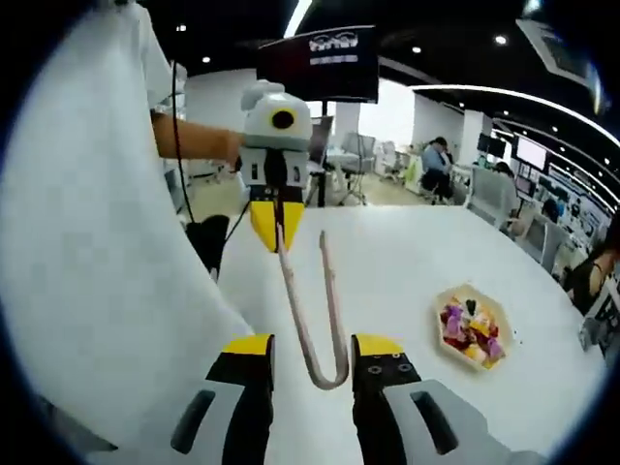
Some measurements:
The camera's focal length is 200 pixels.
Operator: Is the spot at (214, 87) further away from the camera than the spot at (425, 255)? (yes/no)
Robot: Yes
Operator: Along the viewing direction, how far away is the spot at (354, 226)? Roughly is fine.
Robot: That's 26 inches.
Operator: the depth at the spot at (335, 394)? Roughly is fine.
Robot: It's about 9 inches away.
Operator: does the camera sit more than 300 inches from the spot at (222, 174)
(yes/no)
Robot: No
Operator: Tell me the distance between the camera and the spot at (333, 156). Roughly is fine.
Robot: It's about 81 inches away.
